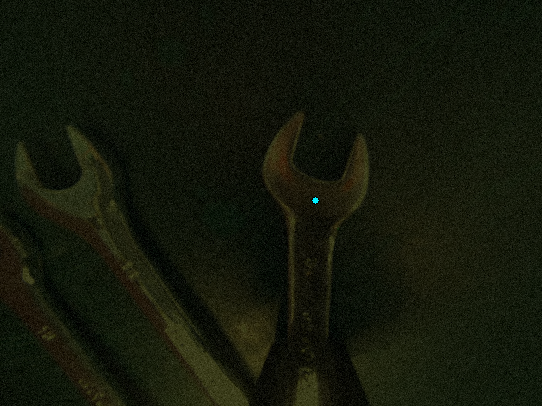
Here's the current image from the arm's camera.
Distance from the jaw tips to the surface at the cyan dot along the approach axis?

roughly 0.9 centimeters

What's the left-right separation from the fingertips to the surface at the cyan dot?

right by 0.6 centimeters

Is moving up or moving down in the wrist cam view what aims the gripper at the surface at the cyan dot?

up

